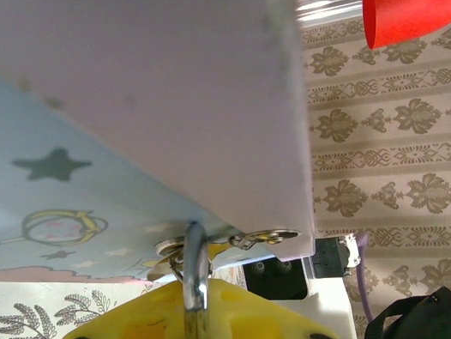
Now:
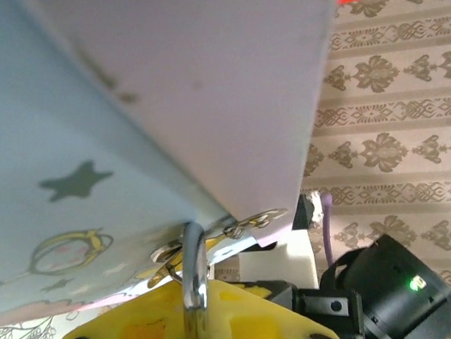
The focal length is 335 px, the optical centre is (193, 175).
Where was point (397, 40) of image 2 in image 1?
[436, 84]
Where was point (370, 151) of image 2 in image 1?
[417, 192]
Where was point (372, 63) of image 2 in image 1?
[412, 106]
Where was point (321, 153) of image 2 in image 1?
[364, 193]
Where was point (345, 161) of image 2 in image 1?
[390, 202]
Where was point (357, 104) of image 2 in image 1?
[399, 145]
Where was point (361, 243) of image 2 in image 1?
[413, 288]
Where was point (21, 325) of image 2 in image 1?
hidden
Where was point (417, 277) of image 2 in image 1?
out of view
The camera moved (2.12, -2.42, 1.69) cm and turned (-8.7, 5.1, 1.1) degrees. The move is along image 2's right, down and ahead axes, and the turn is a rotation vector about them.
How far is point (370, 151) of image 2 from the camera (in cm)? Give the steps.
In image 1: (417, 192)
Lens distortion: small
Corrected for the turn = (417, 192) rotated by (8.7, -5.1, -1.1) degrees = (377, 138)
Parallax in y = 138 - 151 = -13 px
Pixels from centre = 138 - 175 = -37 px
Depth = (focal length * move down - pixels from centre * move ahead) / parallax = (335 * (-2.42) - (-37) * 1.69) / (-13) = (-810.7 - (-62.53)) / (-13) = -748.17 / (-13) = 57.6 cm
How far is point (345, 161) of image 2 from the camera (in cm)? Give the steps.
In image 1: (390, 202)
Lens distortion: small
Corrected for the turn = (390, 202) rotated by (8.7, -5.1, -1.1) degrees = (352, 148)
Parallax in y = 148 - 161 = -13 px
Pixels from centre = 148 - 175 = -27 px
Depth = (focal length * move down - pixels from centre * move ahead) / parallax = (335 * (-2.42) - (-27) * 1.69) / (-13) = (-810.7 - (-45.63)) / (-13) = -765.07 / (-13) = 58.9 cm
